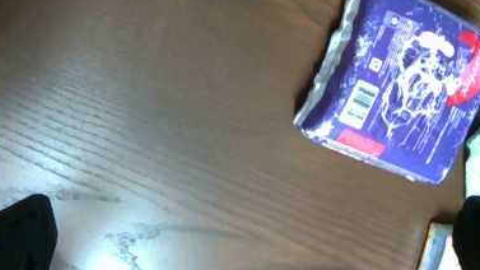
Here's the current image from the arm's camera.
**Question:** is a 30 centimeters opening between the fingers too small for the purple foil packet located at (x=411, y=60)? True or false?
**Answer:** false

**Question:** If the barcode located at (x=358, y=106) were slid to the purple foil packet located at (x=411, y=60), which way would it move in the image, down or up?
**Answer:** up

